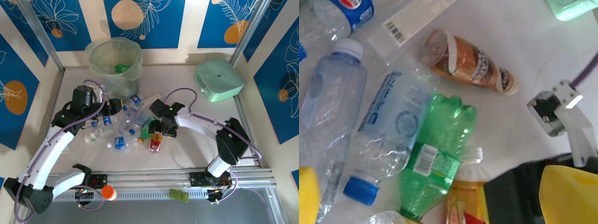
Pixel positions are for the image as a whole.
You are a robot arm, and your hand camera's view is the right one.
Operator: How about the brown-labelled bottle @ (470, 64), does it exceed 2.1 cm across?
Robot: Yes.
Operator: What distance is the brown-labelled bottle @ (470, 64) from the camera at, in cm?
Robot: 39.0 cm.
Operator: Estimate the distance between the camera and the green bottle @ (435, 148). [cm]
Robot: 33.0 cm.
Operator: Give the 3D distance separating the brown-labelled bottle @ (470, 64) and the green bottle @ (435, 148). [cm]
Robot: 11.9 cm.
